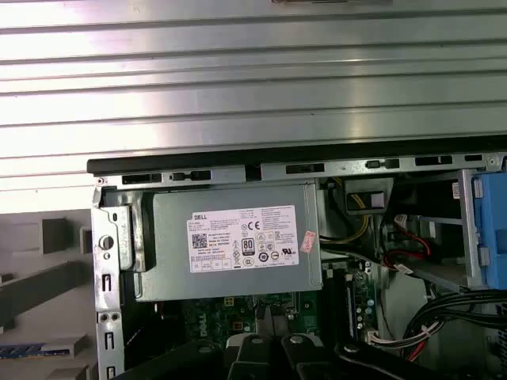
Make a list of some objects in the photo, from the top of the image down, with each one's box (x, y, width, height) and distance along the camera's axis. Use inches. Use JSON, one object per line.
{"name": "silver metal power supply", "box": [136, 182, 186, 120], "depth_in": 8.8}
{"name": "green motherboard", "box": [345, 268, 33, 73], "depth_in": 14.1}
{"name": "black cable bundle", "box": [402, 290, 105, 69], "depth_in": 12.0}
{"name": "green motherboard", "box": [182, 291, 137, 56], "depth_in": 14.1}

